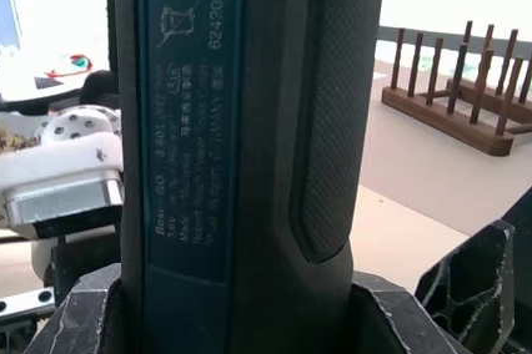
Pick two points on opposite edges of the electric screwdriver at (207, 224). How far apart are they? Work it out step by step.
Actual span: about 3.3 cm
Edge pixels: (123, 224), (350, 224)
Span in pixels = 350 - 123 = 227 px
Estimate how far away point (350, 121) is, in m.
0.07
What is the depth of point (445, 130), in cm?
56.0
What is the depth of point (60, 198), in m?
0.18
